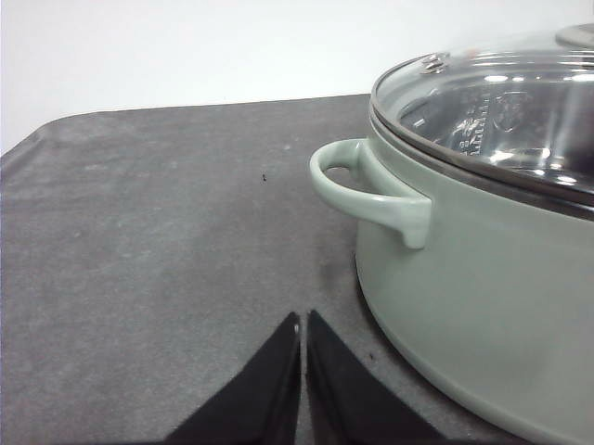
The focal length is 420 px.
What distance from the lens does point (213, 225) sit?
39.7cm

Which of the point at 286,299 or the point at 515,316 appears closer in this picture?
the point at 515,316

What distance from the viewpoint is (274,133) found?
598 millimetres

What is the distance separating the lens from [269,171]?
0.49 meters

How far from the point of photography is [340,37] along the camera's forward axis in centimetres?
67.1

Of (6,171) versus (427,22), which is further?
(427,22)

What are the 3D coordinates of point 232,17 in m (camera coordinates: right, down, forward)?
(-0.116, -0.310, 0.641)

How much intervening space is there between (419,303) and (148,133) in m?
0.53

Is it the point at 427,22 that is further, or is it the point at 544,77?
the point at 427,22

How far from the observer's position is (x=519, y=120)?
0.33 meters

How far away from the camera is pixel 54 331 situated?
11.51 inches

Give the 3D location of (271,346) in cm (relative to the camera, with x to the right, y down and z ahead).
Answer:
(-0.9, 3.0, 10.3)

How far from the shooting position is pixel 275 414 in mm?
75

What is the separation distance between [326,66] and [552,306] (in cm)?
61.5

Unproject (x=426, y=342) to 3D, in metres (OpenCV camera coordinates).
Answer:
(0.059, 0.061, 0.214)

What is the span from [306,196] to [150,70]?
1.310ft

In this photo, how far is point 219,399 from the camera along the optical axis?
8.0 centimetres

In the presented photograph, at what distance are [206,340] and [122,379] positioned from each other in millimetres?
54

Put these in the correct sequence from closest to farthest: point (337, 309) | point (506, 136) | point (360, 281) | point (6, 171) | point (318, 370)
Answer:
1. point (318, 370)
2. point (360, 281)
3. point (337, 309)
4. point (506, 136)
5. point (6, 171)

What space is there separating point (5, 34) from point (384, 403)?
777mm

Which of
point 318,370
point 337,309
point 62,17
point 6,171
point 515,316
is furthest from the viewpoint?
point 62,17

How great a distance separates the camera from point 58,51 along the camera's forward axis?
2.101 feet

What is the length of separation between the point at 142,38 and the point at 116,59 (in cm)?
5.4
